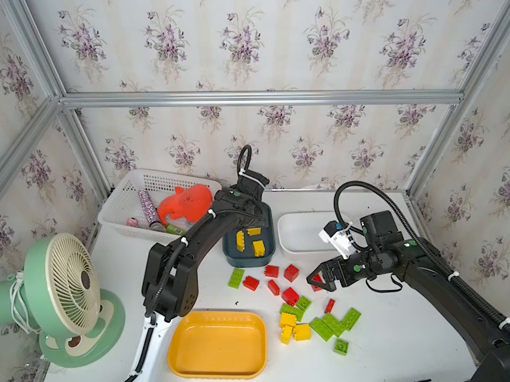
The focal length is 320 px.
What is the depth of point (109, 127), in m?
1.104
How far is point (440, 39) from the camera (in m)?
0.892
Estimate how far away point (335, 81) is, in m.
0.993
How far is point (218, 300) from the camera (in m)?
0.948
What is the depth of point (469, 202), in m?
1.007
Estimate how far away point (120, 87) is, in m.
1.010
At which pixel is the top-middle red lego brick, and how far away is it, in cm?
(291, 272), 97.7 cm
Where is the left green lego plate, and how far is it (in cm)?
(235, 281), 99.5 cm
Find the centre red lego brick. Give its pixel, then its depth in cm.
(290, 296), 93.8 cm
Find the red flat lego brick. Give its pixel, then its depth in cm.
(272, 286), 96.2 cm
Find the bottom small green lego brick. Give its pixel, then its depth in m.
(341, 346), 0.854 m
